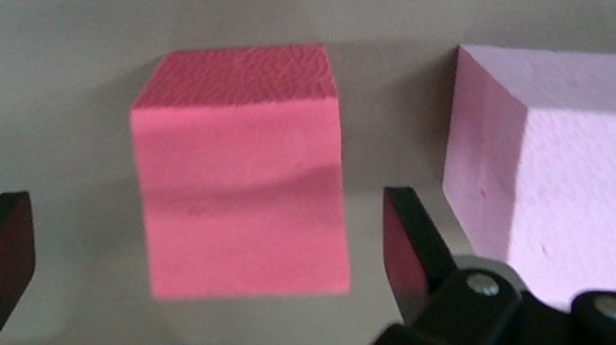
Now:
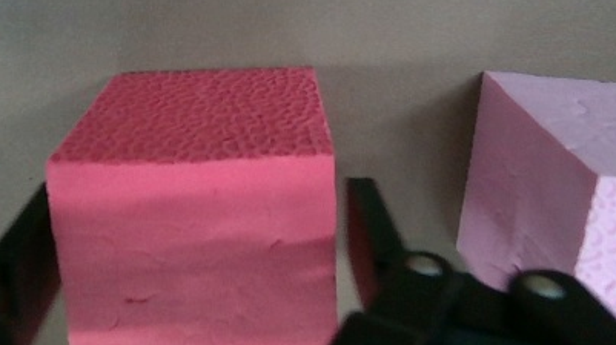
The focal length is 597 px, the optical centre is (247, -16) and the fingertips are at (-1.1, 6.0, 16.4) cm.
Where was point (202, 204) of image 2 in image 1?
[243, 135]
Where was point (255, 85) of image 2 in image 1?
[279, 57]
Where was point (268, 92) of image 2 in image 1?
[289, 61]
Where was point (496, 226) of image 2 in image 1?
[469, 163]
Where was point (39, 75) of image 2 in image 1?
[106, 55]
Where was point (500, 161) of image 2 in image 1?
[470, 113]
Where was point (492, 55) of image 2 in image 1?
[466, 32]
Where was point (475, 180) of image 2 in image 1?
[454, 130]
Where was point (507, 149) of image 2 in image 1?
[475, 102]
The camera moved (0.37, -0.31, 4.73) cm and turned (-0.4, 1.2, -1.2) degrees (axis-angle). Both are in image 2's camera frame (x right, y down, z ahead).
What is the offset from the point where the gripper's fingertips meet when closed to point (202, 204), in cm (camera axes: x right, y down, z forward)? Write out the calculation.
In image 1: (243, 135)
Lens distortion: small
Corrected for the turn = (243, 135) rotated by (0.4, -1.2, 1.2) degrees = (227, 130)
Parallax in y = 130 - 204 = -74 px
Pixels from centre = 130 - (-16) = 146 px
Depth = (focal length * move down - pixels from centre * move ahead) / parallax = (597 * (-0.31) - 146 * 4.73) / (-74) = (-185.07 - 690.58) / (-74) = -875.65 / (-74) = 11.8 cm
Right of the camera = (x - centre x) * depth / focal length = (202 - 247) * 11.8 / 597 = -0.9 cm
Down from the camera = (y - centre y) * depth / focal length = (204 - (-16)) * 11.8 / 597 = 4.3 cm
Offset = (right, down, depth) - fingertips = (-0.9, 4.3, 11.8) - (-1.1, 6.0, 16.4) = (0.2, -1.7, -4.6) cm
Between the fingers? no
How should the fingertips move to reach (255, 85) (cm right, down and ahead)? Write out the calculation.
In image 1: (279, 57)
Lens distortion: small
Corrected for the turn = (279, 57) rotated by (0.4, -1.2, 1.2) degrees = (265, 53)
Parallax in y = 53 - 85 = -32 px
Pixels from centre = 53 - (-16) = 69 px
Depth = (focal length * move down - pixels from centre * move ahead) / parallax = (597 * (-0.31) - 69 * 4.73) / (-32) = (-185.07 - 326.37) / (-32) = -511.44 / (-32) = 16.0 cm
Right of the camera = (x - centre x) * depth / focal length = (255 - 247) * 16.0 / 597 = 0.2 cm
Down from the camera = (y - centre y) * depth / focal length = (85 - (-16)) * 16.0 / 597 = 2.7 cm
Offset = (right, down, depth) - fingertips = (0.2, 2.7, 16.0) - (-1.1, 6.0, 16.4) = (1.3, -3.3, -0.4) cm
Between the fingers? no
